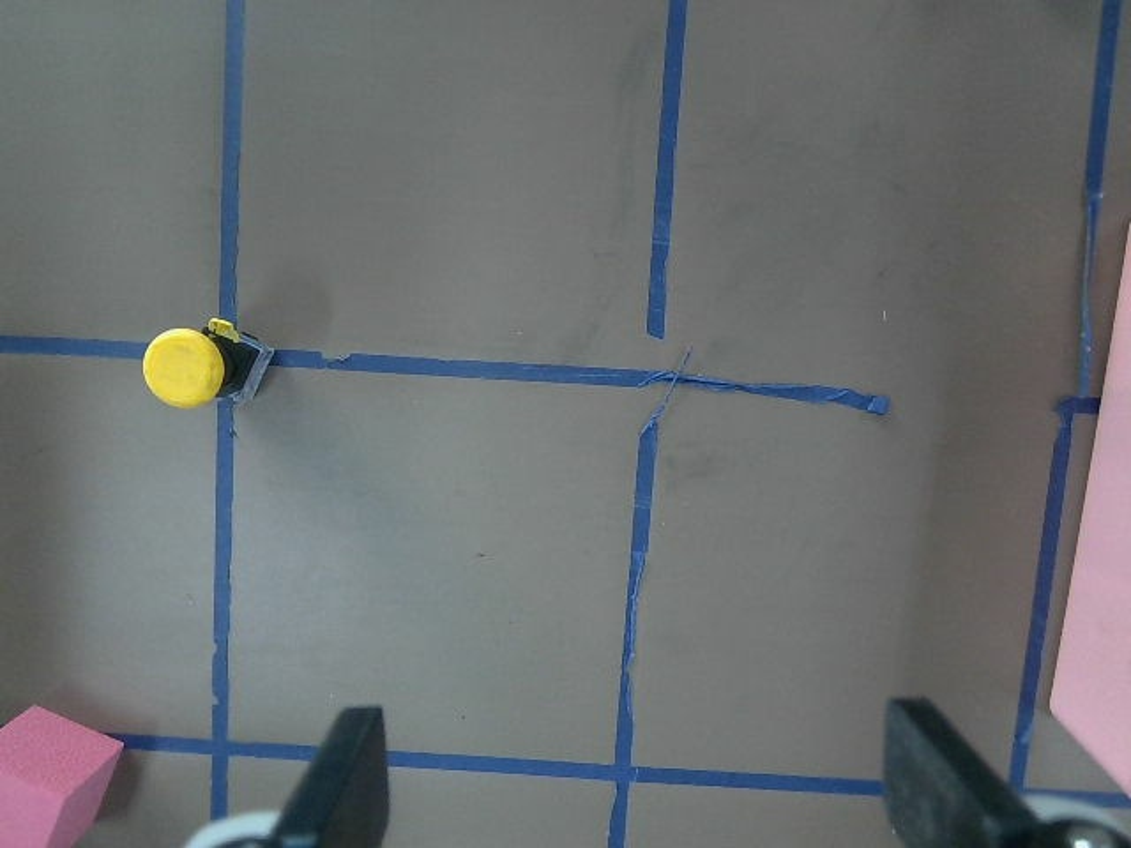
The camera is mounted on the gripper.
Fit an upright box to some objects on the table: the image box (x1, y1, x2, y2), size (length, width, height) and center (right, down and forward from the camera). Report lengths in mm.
- yellow and black bottle: [143, 318, 274, 408], [41, 37, 77], [-182, -33, 431] mm

